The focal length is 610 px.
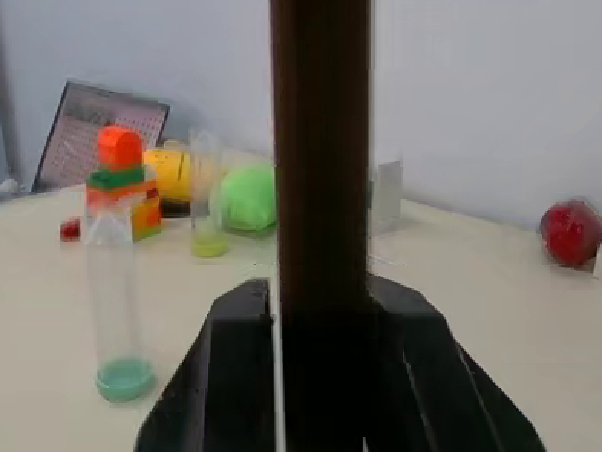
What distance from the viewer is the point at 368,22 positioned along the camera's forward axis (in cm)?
6.9

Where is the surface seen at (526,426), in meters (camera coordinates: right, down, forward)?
(0.024, 0.021, 0.065)

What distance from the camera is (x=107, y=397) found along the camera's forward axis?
14.21 inches

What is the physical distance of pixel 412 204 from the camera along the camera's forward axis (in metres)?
0.695

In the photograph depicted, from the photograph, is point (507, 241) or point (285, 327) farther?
point (507, 241)

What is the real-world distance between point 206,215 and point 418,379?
0.506 meters

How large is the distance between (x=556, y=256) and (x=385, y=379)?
0.542m

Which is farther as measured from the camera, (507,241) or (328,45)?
(507,241)

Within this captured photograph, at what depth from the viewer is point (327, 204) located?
0.072 m

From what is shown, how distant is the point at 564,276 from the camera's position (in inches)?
21.65

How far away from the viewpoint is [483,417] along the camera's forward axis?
6.5 cm

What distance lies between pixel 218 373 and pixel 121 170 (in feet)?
1.709

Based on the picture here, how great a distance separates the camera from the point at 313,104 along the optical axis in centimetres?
6.9

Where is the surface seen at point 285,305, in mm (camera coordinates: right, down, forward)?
(-2, 10, 78)

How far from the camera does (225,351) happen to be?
2.83 inches

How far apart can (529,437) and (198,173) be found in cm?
50.1

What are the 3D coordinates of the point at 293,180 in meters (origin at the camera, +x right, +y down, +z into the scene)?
(-0.001, -0.005, 0.073)

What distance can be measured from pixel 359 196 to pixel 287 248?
0.011 metres

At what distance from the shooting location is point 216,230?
569mm
